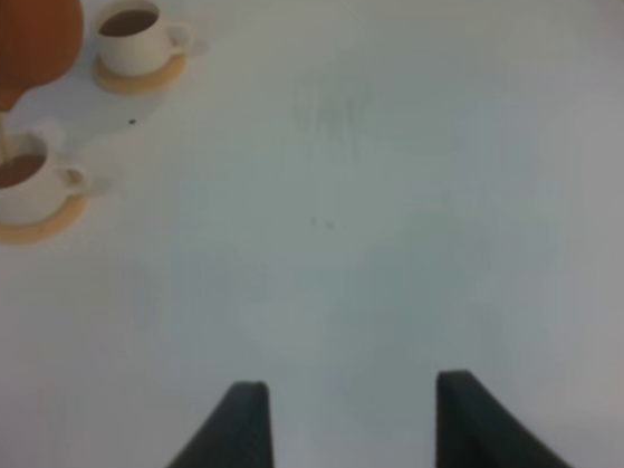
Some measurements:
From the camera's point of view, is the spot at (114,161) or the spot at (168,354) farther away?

the spot at (114,161)

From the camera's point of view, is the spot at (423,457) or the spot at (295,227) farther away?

the spot at (295,227)

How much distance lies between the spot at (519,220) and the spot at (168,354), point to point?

roughly 220 millimetres

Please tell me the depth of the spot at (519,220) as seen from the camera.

roughly 412 millimetres

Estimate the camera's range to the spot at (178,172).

roughly 447 millimetres

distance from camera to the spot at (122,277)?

roughly 399 millimetres

